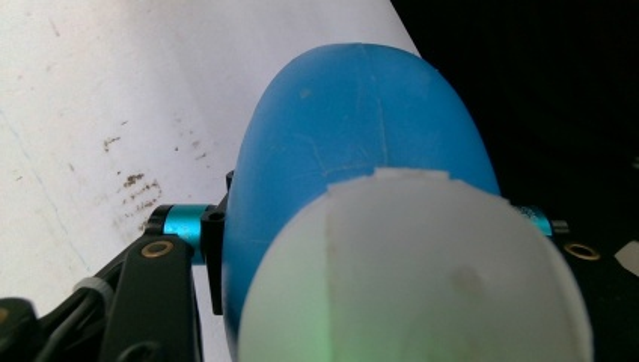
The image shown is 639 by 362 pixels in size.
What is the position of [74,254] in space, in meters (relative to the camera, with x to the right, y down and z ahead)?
(-0.183, 0.055, 0.242)

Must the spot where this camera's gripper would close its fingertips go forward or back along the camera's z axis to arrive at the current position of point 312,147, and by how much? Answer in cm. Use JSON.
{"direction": "back", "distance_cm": 2.7}

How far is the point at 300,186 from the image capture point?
83 millimetres

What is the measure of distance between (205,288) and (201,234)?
12.6 centimetres

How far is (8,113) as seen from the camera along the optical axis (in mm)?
244

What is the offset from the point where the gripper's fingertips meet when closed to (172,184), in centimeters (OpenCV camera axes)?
(-12.0, -0.5, 13.1)

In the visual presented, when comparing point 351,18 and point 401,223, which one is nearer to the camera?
point 401,223

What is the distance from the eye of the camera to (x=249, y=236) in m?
0.086

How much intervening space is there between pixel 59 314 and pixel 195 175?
0.177m

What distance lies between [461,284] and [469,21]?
35.7 cm

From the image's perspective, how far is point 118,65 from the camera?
24.6 centimetres

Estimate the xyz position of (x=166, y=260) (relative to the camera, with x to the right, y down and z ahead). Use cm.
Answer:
(-3.8, 2.0, 8.1)

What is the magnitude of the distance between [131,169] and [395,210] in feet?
0.772

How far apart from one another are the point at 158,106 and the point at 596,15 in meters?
0.360

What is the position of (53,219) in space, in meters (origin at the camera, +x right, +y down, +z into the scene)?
(-0.199, 0.029, 0.243)

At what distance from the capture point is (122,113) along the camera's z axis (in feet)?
0.805

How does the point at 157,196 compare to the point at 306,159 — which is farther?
the point at 157,196

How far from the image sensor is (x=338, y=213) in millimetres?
70

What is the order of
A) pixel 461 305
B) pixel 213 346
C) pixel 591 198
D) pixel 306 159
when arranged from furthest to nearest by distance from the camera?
pixel 591 198
pixel 213 346
pixel 306 159
pixel 461 305

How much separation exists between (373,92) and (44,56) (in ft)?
0.910

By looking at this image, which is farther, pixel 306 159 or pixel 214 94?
pixel 214 94

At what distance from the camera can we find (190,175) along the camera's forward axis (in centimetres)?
24.5

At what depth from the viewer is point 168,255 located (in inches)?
3.26

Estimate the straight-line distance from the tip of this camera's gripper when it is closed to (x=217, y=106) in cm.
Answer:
17.1

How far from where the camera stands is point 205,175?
246mm

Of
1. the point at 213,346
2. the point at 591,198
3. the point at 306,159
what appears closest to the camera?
the point at 306,159

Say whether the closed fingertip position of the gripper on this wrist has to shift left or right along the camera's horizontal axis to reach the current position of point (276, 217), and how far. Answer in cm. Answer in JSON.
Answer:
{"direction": "left", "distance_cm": 2.0}
